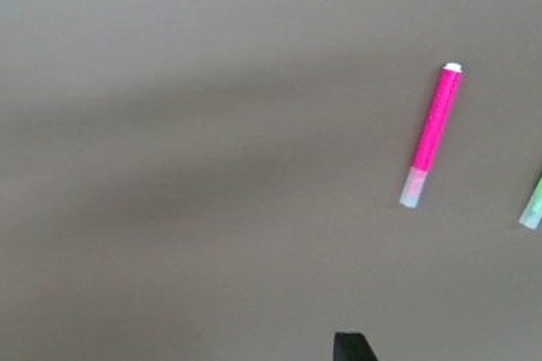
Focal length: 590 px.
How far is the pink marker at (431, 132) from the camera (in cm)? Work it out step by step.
Real size ≈ 13.4 cm
Edge pixels: (407, 206), (454, 63)
Size in pixels = √((454 - 407)² + (206 - 63)²) = 151 px
Distance from the camera = focal length · real size / size in pixels = 590 · 13.4 / 151 = 52.4 cm
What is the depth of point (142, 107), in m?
0.493
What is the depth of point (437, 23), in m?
0.496
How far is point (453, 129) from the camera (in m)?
0.520
